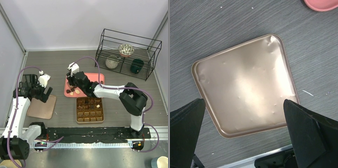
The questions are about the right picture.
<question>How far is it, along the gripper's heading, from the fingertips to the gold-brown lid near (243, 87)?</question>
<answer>Roughly 9.4 cm ahead of the tips.</answer>
